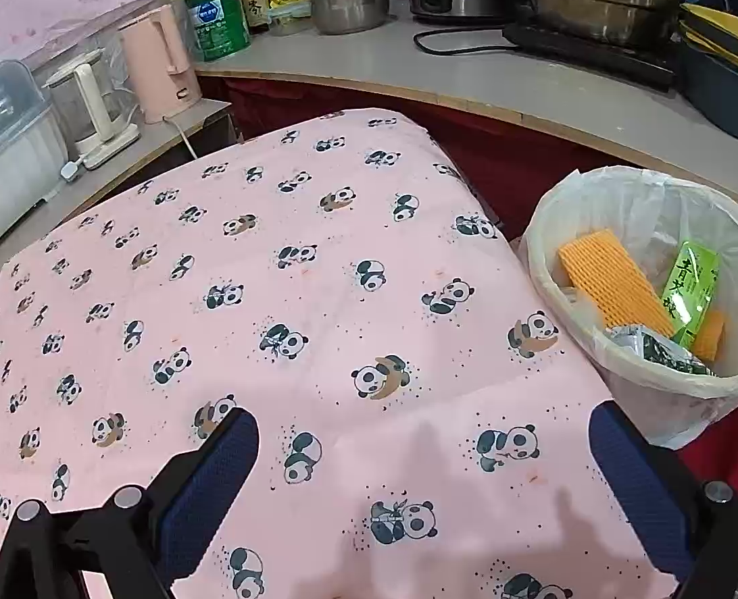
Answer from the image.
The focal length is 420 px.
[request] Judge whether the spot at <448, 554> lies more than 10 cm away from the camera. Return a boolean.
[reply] true
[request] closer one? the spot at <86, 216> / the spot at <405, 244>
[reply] the spot at <405, 244>
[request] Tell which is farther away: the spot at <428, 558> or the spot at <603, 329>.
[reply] the spot at <603, 329>
